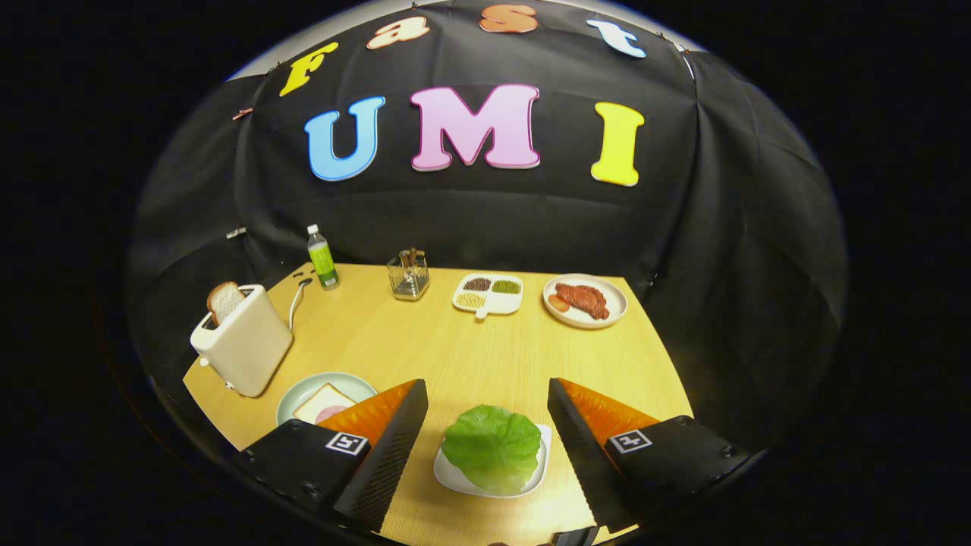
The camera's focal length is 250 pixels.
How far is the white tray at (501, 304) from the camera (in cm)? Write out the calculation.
Physical span ≈ 16.1 cm
Opposite edges: (454, 293), (521, 300)
Apparent span = sqrt((521 - 454)^2 + (300 - 293)^2) = 67 px
Depth = focal length * physical span / apparent span = 250 * 16.1 / 67 = 60.1 cm
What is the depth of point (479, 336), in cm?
47.9
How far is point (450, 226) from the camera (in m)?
0.73
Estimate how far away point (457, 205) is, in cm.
69.1
